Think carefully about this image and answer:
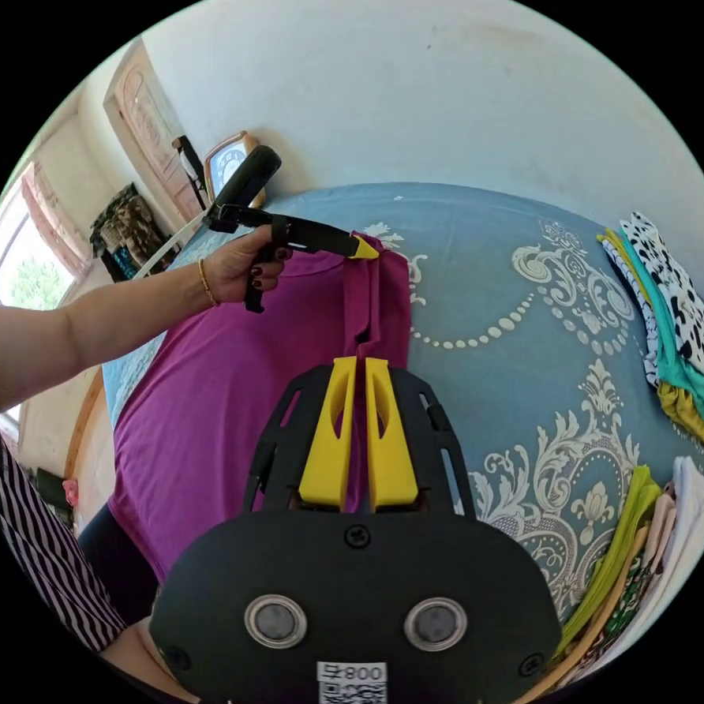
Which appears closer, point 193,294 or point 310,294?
point 193,294

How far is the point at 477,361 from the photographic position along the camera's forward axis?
0.738 feet

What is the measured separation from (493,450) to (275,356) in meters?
0.288

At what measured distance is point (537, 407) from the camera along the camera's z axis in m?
0.176

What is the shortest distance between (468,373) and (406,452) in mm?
185

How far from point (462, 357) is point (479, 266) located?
0.583ft

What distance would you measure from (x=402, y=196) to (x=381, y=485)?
2.144ft

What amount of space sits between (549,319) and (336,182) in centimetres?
81.6

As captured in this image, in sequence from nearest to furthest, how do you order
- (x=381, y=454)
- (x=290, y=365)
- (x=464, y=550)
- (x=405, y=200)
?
(x=464, y=550) → (x=381, y=454) → (x=290, y=365) → (x=405, y=200)

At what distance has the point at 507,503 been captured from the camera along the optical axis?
14.0 centimetres

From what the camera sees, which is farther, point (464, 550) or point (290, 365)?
point (290, 365)

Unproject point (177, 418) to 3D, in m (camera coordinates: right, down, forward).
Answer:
(-0.292, 0.106, 0.291)

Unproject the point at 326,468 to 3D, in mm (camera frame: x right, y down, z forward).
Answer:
(-8, 37, 65)

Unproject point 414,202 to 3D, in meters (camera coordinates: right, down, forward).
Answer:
(0.154, -0.373, 0.473)

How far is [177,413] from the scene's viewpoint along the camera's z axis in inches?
11.71

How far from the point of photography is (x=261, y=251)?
0.232 metres

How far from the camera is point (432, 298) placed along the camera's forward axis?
291 millimetres

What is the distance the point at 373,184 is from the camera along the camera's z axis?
2.019 feet

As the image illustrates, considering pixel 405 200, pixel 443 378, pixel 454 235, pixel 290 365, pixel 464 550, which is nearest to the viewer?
pixel 464 550

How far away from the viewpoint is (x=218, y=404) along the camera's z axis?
0.282 m

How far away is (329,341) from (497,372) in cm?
20.8

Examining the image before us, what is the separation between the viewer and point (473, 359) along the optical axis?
0.745 ft
